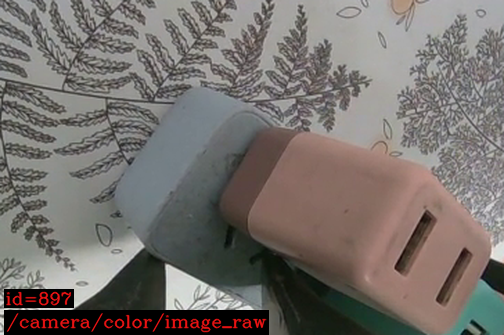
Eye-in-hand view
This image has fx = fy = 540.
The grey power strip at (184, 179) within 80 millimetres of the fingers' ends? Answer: yes
